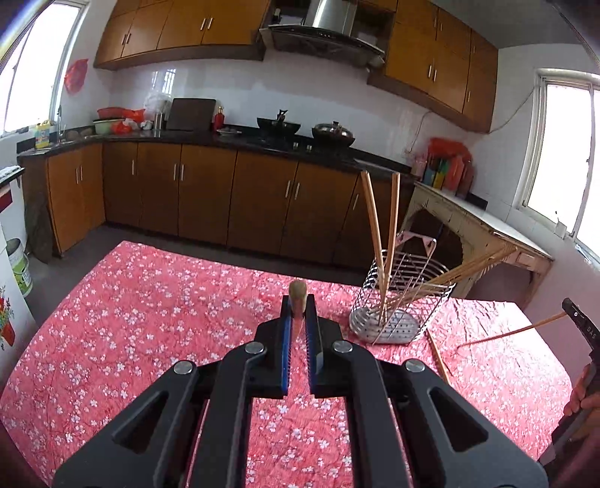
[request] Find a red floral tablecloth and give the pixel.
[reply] (x=150, y=308)
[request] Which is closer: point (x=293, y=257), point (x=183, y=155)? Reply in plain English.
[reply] It's point (x=183, y=155).
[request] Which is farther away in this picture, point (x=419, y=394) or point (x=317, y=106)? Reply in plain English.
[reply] Probably point (x=317, y=106).
